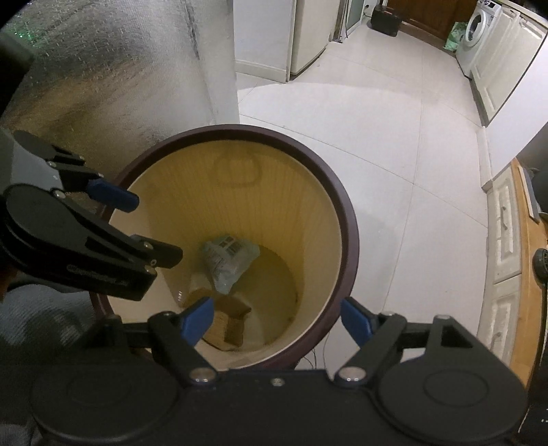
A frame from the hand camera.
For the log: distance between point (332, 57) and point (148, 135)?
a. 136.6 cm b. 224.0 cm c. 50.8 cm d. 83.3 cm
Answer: a
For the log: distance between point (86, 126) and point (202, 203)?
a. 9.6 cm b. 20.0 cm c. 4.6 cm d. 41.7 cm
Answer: b
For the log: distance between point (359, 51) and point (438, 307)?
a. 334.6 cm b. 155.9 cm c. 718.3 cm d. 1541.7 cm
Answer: b
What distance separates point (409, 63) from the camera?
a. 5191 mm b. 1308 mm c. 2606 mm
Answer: b
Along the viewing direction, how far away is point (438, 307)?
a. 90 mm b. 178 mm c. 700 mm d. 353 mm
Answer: c
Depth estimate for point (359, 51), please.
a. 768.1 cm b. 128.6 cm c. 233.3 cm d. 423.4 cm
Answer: b
